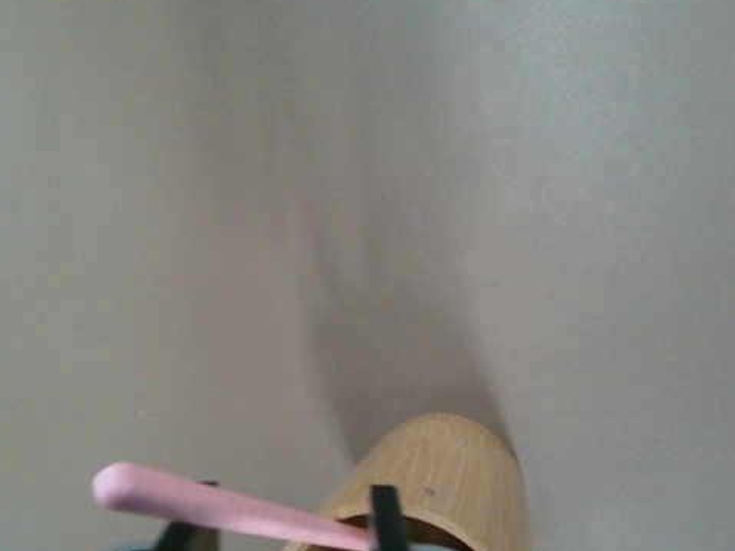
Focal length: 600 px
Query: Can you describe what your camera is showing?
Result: A pink stick with a rounded end pokes out of a light wooden cup-like holder near the bottom of the view, with dark gripper-like parts beside it and a plain greyish surface behind.
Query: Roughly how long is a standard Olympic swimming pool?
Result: An Olympic swimming pool is 50 metres long.
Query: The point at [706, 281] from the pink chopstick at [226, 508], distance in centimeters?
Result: 22.7
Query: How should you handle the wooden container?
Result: Grip it gently around its outer wall and keep it steady so that nothing inside falls out.
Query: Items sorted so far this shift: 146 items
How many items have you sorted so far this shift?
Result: 146 items
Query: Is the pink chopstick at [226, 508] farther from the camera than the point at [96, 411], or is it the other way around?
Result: point at [96, 411]
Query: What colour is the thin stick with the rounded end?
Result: Pink
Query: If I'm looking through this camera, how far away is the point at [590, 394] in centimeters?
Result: 27.4
